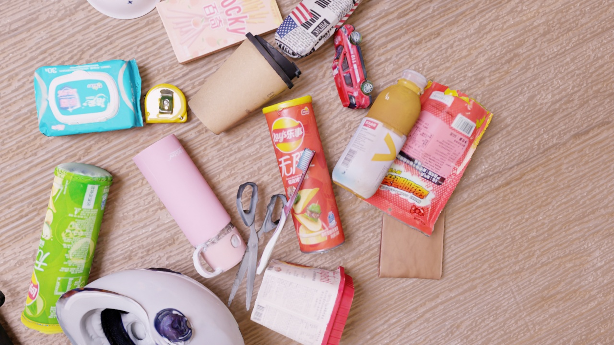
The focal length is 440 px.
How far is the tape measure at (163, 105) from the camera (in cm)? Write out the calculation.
Edges: (144, 104), (187, 104)
Physical size across the view: about 6.1 cm
Size in pixels = 187 - 144 = 43 px
Depth = focal length * physical size / size in pixels = 440 * 6.1 / 43 = 62.4 cm
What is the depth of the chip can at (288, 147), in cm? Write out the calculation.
Edges: (286, 100), (325, 250)
Physical size across the view: about 22.1 cm
Size in pixels = sqrt((325 - 286)^2 + (250 - 100)^2) = 155 px
Depth = focal length * physical size / size in pixels = 440 * 22.1 / 155 = 62.7 cm
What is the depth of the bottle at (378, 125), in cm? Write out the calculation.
Edges: (418, 72), (349, 190)
Physical size across the view: about 19.3 cm
Size in pixels = sqrt((418 - 349)^2 + (190 - 72)^2) = 137 px
Depth = focal length * physical size / size in pixels = 440 * 19.3 / 137 = 62.0 cm
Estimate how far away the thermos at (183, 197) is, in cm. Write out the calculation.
Edges: (155, 142), (228, 270)
Physical size across the view: about 20.2 cm
Size in pixels = sqrt((228 - 155)^2 + (270 - 142)^2) = 147 px
Depth = focal length * physical size / size in pixels = 440 * 20.2 / 147 = 60.5 cm
